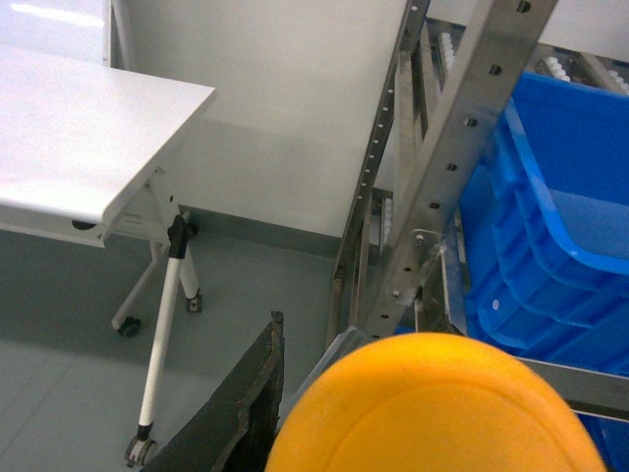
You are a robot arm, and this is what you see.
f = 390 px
<question>What depth would a depth sensor at the camera report for the blue box at (549, 247) (mm)? Digits only.</question>
<answer>309</answer>
<question>What depth would a depth sensor at the camera report for the yellow button at (431, 408) (mm)? Digits only.</question>
<answer>61</answer>
<question>What depth would a depth sensor at the camera report for the rack at (442, 166) (mm)? Digits only.</question>
<answer>411</answer>
<question>What depth would a depth sensor at the camera report for the point at (600, 64) (mm)? Digits only.</question>
<answer>989</answer>
<question>What depth would a depth sensor at the camera report for the point at (106, 46) (mm)? Digits only.</question>
<answer>862</answer>
<question>What depth would a depth sensor at the camera report for the point at (180, 235) (mm)? Digits only.</question>
<answer>929</answer>
<question>Of the point at (160, 160) and the point at (486, 297), which one is farther from the camera?</question>
<answer>point at (160, 160)</answer>
